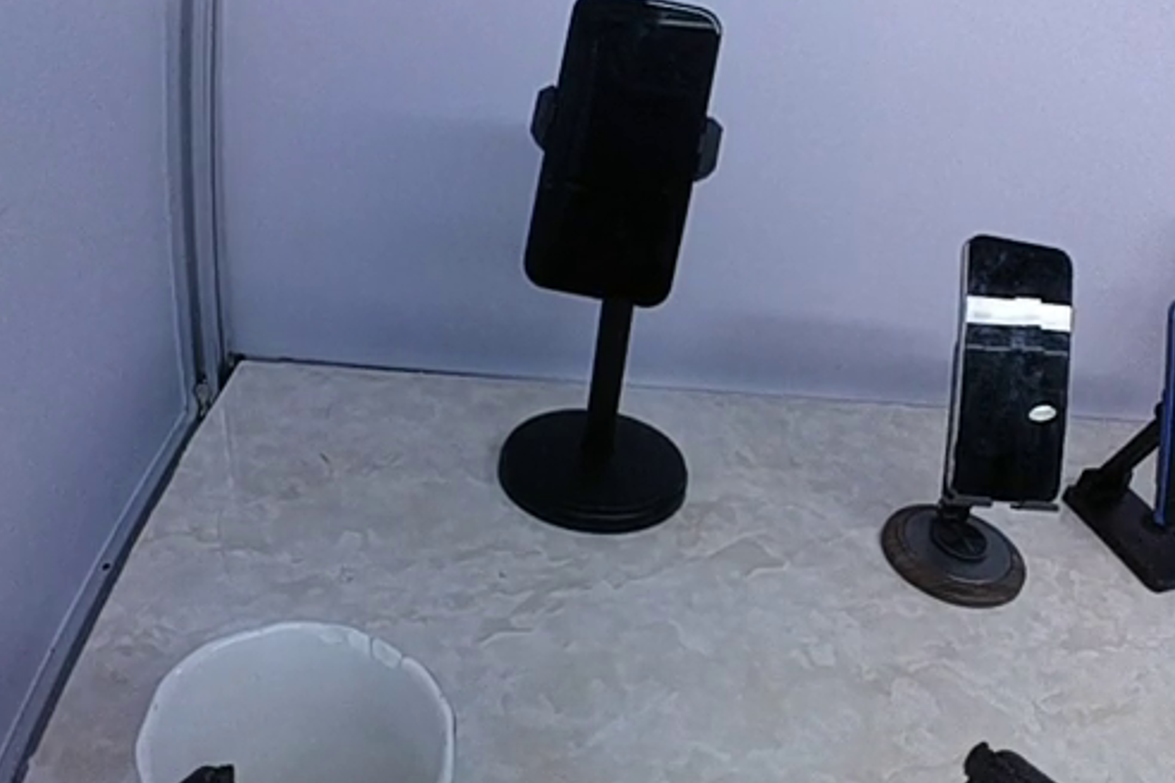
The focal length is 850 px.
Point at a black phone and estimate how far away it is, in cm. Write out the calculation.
Position in the image: (636, 65)
Edge pixels: (544, 134), (697, 161)
Apparent size = sqrt((697 - 544)^2 + (161 - 134)^2) = 155 px
True size: about 7.2 cm
Distance = focal length * true size / apparent size = 850 * 7.2 / 155 = 39.5 cm
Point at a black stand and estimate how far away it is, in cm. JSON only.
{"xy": [1152, 547], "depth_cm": 48.9}
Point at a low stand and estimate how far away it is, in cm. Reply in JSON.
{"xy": [944, 552], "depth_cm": 46.1}
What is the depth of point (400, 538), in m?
0.44
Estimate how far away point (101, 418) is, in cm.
43.5
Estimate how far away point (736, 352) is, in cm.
64.9
